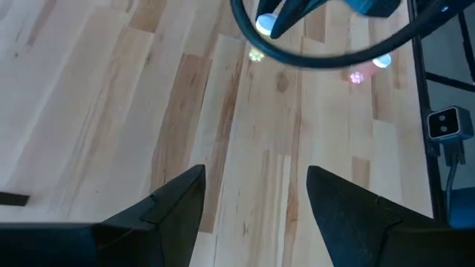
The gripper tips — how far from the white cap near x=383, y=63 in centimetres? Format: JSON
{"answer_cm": 32.1}
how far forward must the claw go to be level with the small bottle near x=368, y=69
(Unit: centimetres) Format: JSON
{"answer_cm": 27.4}
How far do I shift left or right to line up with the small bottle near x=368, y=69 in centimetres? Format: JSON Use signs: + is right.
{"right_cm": 18.3}
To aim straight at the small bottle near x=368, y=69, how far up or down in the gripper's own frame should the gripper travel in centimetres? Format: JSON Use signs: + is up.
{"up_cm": 2.7}
